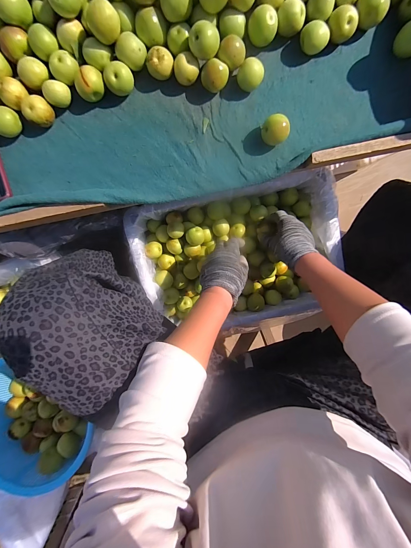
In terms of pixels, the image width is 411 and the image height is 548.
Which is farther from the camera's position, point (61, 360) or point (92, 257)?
point (92, 257)

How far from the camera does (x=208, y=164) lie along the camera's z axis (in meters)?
0.366

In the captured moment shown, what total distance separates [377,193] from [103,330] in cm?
56.6

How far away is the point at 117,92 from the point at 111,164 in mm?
91

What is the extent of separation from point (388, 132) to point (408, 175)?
55.8cm

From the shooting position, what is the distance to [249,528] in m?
0.191

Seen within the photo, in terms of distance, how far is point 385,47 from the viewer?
348mm

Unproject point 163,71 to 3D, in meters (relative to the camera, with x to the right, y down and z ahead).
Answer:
(-0.056, -0.267, 0.330)

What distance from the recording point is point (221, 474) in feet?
0.780

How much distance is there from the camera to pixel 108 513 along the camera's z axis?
0.183m

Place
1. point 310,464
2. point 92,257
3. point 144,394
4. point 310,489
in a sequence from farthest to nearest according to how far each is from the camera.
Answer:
point 92,257 → point 144,394 → point 310,464 → point 310,489

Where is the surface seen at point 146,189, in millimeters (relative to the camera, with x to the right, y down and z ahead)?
(-86, -124, 368)

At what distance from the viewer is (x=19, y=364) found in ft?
0.896

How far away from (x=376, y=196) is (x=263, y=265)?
26.3cm

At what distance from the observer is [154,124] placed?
1.176 ft

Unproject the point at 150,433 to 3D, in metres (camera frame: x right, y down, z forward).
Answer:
(-0.054, 0.156, 0.244)

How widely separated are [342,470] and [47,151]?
1.672 feet

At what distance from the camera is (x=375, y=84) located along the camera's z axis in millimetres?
355

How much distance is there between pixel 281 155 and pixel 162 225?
11.49 inches

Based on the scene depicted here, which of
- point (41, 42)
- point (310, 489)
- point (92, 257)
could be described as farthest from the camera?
point (92, 257)

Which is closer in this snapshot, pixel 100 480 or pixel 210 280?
pixel 100 480

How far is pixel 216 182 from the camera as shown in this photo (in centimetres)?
37.1
